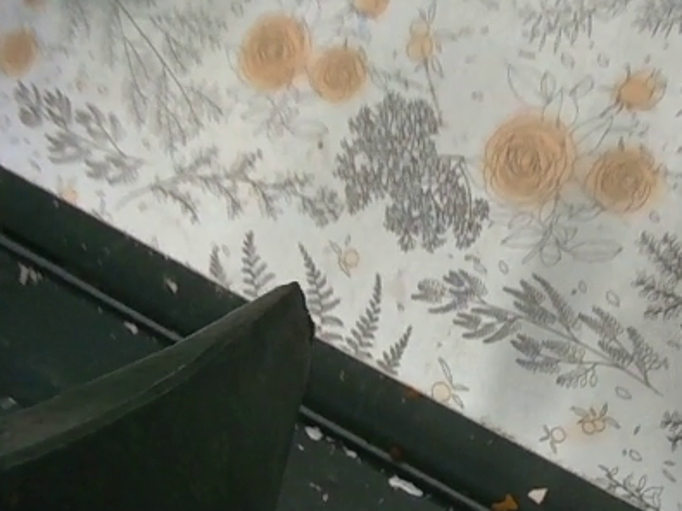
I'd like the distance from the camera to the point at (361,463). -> Around 32.5 cm
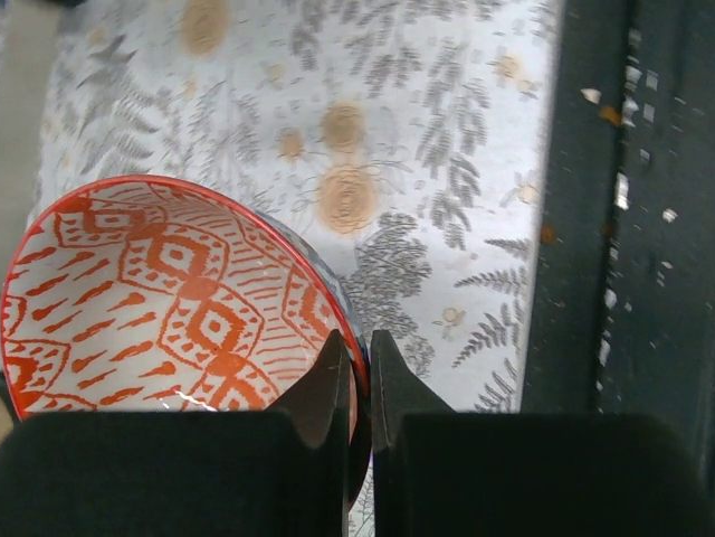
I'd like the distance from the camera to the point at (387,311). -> Around 27.3 cm
